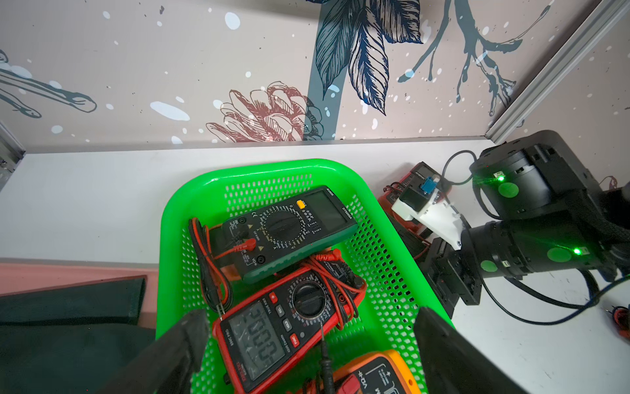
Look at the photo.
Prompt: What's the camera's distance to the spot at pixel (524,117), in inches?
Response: It's 26.5 in away.

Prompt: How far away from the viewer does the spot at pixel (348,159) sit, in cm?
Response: Close to 51.5 cm.

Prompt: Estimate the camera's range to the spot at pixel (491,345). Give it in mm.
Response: Approximately 318 mm.

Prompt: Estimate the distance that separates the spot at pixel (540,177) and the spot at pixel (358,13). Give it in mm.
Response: Around 390 mm, point to point.

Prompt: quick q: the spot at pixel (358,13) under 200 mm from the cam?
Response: no

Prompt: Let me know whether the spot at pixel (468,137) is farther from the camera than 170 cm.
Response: no

